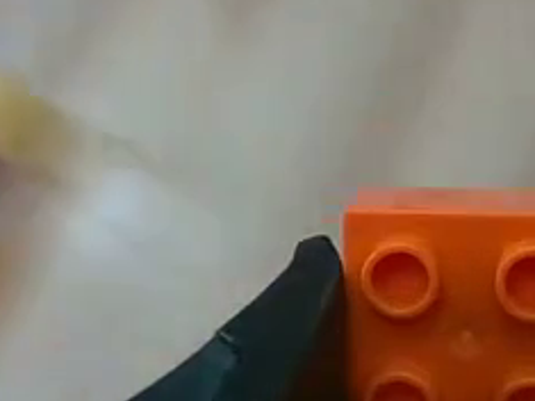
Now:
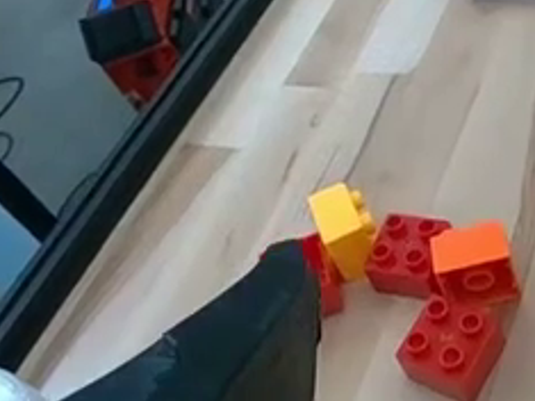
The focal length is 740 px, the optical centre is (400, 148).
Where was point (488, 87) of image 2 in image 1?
out of view
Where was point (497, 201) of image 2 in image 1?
out of view
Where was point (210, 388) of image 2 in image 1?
on the gripper
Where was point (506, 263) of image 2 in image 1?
out of view
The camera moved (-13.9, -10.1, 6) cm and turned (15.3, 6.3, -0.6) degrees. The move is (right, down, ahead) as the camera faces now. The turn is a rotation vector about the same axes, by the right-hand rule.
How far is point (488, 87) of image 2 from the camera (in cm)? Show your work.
Match in image 1: out of view, so can't triangulate
Estimated depth: about 41.5 cm
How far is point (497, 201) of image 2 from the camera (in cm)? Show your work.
Match in image 1: out of view, so can't triangulate
Estimated depth: about 35.9 cm
